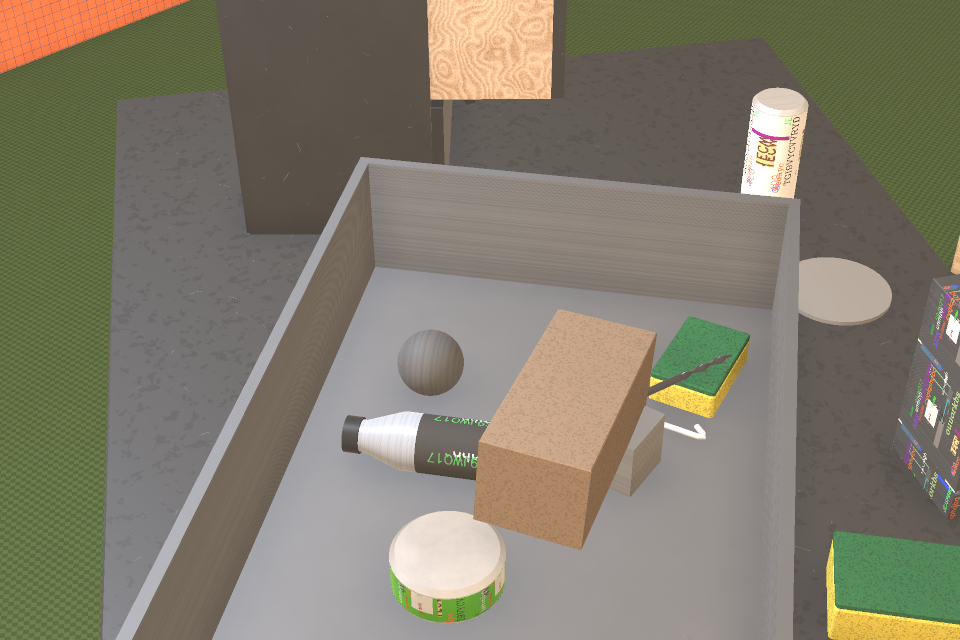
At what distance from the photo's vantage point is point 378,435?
1078 mm

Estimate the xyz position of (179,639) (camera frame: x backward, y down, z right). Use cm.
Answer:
(-90.1, 21.1, -19.9)

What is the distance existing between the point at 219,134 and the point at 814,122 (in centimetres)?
67.3

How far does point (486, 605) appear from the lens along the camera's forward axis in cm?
97.5

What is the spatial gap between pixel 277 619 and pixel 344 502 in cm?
12.3

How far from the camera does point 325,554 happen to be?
1029 millimetres

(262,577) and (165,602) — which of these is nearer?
(165,602)

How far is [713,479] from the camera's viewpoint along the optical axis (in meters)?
1.09

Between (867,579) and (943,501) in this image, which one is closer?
(867,579)

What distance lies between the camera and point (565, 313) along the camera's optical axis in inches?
42.00

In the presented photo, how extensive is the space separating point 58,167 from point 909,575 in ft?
8.79

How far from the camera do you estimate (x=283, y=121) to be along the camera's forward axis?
1.29 meters

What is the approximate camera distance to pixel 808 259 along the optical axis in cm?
132.6

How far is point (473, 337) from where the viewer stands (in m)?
1.24

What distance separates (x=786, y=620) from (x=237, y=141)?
0.73 metres

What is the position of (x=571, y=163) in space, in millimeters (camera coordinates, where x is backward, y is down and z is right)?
(-1479, -170, 99)

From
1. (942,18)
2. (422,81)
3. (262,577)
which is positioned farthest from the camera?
(942,18)
